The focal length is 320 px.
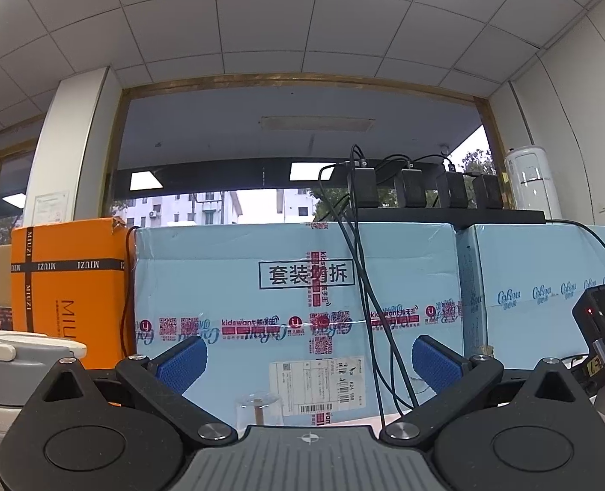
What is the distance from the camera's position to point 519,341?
44.5cm

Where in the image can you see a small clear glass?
(259, 408)

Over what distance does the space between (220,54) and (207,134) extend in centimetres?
127.9

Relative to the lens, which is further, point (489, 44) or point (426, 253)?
point (489, 44)

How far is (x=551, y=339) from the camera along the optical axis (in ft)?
1.468

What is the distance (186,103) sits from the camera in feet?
8.564

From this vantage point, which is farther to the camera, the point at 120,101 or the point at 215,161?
the point at 215,161

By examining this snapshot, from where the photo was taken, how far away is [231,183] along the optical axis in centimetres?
382.0

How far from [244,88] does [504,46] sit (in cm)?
222.0

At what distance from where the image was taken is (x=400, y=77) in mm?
2393

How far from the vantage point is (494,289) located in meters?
0.461

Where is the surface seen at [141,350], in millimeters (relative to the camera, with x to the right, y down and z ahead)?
(-213, 135, 367)

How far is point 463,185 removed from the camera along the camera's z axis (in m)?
0.506

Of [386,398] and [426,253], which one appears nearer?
[386,398]

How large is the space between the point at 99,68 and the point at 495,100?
11.328 feet

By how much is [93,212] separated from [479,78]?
10.836 feet

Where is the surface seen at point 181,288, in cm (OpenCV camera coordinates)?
(-15.8, 5.4, 39.6)

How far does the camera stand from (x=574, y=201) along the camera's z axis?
1695 millimetres
